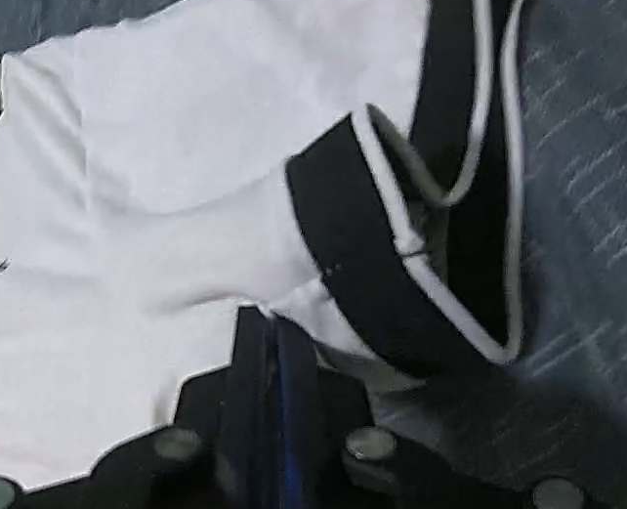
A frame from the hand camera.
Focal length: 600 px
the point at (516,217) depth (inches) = 5.0
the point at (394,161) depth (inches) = 4.9
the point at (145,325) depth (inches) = 7.1
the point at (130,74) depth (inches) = 8.7
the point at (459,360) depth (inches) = 4.8
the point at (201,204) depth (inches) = 6.9
